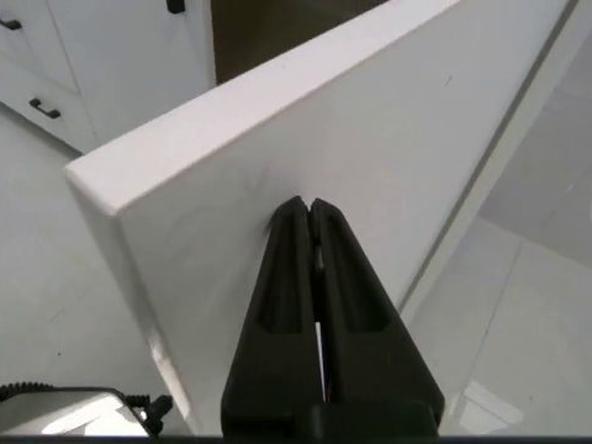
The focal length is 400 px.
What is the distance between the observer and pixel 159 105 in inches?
28.32

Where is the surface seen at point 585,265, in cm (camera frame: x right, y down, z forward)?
(70.9, 10.8, 100.9)

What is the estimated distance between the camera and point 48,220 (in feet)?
3.246

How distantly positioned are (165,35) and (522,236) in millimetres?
977

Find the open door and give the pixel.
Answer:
(406, 111)

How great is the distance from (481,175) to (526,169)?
2.143 feet

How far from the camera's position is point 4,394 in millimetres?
517

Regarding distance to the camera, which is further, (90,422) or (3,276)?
(3,276)

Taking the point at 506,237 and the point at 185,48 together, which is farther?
the point at 506,237

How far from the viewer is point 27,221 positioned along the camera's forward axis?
3.233 feet

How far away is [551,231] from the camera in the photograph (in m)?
1.030

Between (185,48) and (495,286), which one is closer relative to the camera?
(185,48)

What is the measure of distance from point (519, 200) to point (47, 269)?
1.149 m

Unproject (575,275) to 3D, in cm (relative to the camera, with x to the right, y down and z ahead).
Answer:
(66.7, 12.9, 98.3)

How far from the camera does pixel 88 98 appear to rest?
2.934ft

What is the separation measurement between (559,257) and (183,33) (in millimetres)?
997

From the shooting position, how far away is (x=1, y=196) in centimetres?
103.2

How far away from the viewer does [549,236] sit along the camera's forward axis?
3.415 ft
